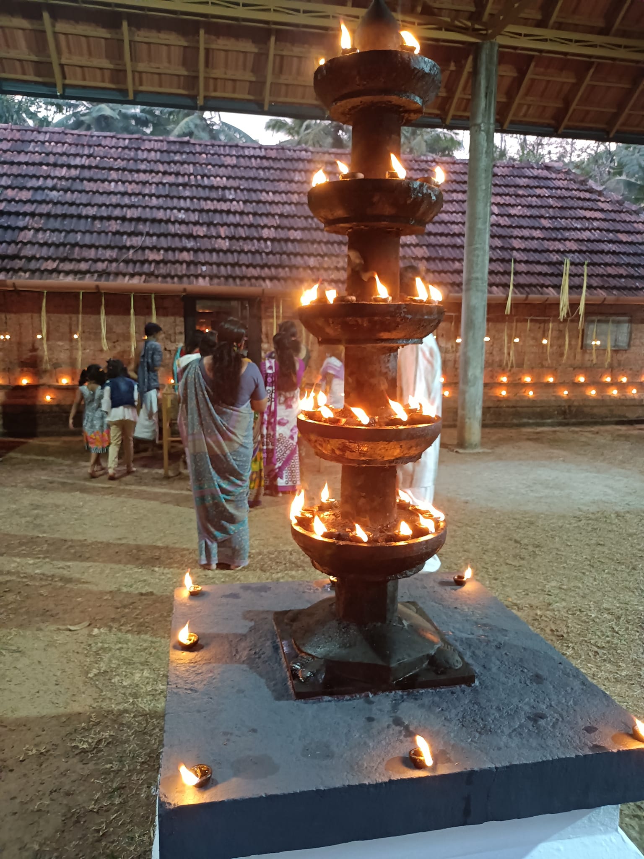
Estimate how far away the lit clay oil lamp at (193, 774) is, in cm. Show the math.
Edges: (179, 773), (212, 773)
Physical span ≈ 9.8 cm
Span in the image = 212 - 179 = 33 px
Focal length ≈ 600 px
Distance = focal length × physical span / span in the image = 600 × 9.8 / 33 = 178.2 cm
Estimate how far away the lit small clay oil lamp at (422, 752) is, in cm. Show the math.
Edges: (415, 735), (424, 769)
Physical span ≈ 11.1 cm
Span in the image = √((424 - 415)² + (769 - 735)²) = 35 px
Distance = focal length × physical span / span in the image = 600 × 11.1 / 35 = 190.3 cm
